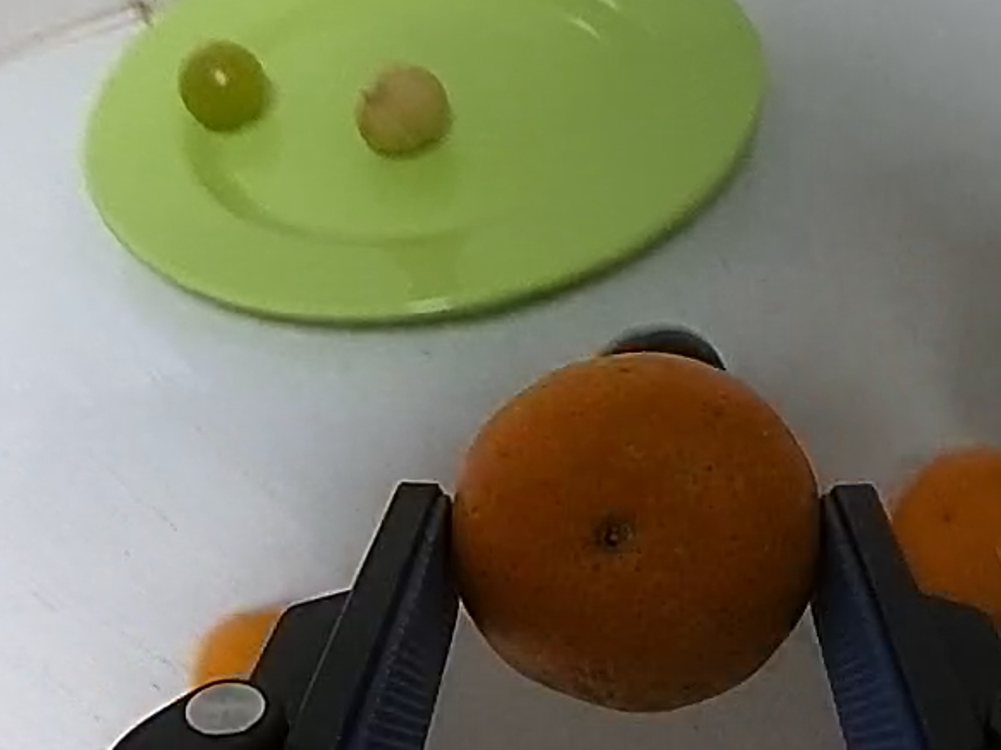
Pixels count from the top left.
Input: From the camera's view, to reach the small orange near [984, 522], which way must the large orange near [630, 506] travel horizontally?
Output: Right.
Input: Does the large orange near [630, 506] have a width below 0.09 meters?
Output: Yes.
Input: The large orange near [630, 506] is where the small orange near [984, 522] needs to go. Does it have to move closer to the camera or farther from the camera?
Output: Closer.
